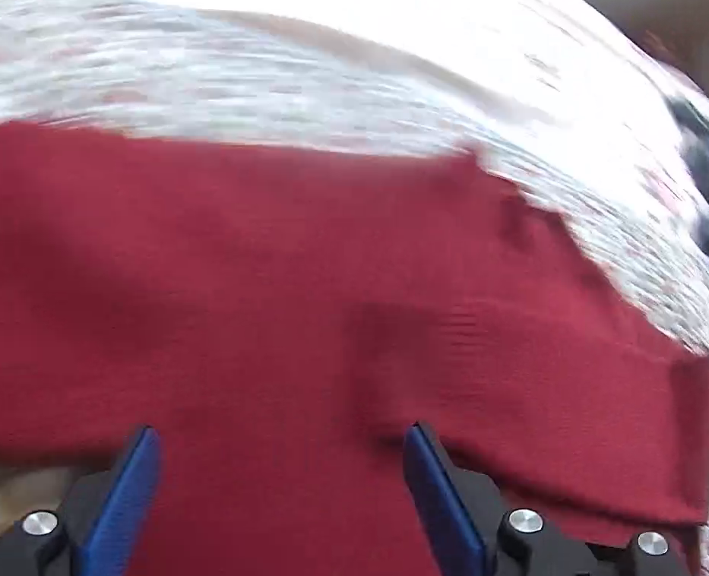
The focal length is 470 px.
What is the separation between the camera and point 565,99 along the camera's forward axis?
56.5 centimetres

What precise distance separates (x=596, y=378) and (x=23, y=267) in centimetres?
34.5

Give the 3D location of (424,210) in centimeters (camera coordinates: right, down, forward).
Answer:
(4.5, -4.8, 28.9)

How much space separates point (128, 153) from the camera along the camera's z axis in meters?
0.20

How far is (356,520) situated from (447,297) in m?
0.13

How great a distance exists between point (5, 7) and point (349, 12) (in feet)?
1.02

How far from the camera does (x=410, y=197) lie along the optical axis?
288mm

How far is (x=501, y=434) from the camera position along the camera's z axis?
230 mm

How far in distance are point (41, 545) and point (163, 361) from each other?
113 millimetres

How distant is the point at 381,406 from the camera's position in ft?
0.67

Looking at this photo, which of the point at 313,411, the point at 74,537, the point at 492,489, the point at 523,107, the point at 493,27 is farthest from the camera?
the point at 493,27

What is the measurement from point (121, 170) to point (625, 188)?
1.842 ft

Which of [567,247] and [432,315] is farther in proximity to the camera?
[567,247]

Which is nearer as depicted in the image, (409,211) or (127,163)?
(127,163)

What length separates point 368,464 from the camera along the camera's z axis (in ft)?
0.62

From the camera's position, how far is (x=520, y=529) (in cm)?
7.3

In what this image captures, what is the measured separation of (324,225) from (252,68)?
0.490 ft

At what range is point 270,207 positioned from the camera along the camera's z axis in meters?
0.23

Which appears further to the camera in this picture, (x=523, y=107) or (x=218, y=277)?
(x=523, y=107)

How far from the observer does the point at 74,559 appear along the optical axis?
0.189 ft

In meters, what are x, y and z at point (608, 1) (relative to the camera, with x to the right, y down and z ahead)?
(1.037, -1.103, 1.367)

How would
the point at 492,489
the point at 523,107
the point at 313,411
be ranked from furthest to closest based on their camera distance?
1. the point at 523,107
2. the point at 313,411
3. the point at 492,489

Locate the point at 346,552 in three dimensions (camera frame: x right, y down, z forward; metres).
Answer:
(0.000, 0.105, 0.165)
